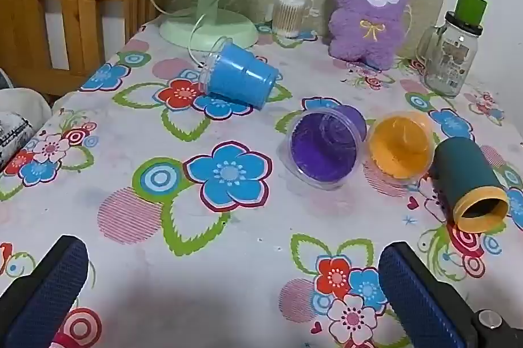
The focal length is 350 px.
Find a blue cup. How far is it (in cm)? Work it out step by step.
Position in the image: (242, 80)
Endpoints: (207, 62), (270, 92)
Size in pixels = √((270 - 207)² + (92 - 62)²) = 70 px
Physical size ≈ 8.2 cm
Distance from the camera = focal length · physical size / size in pixels = 350 · 8.2 / 70 = 41.0 cm
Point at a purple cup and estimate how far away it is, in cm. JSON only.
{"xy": [325, 144], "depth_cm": 37.8}
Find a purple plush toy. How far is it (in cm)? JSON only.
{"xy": [368, 3], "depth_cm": 53.3}
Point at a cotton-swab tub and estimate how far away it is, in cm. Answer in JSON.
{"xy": [289, 15], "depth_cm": 62.1}
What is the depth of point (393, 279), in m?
0.10
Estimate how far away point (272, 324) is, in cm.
22.6
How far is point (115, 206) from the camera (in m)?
0.30
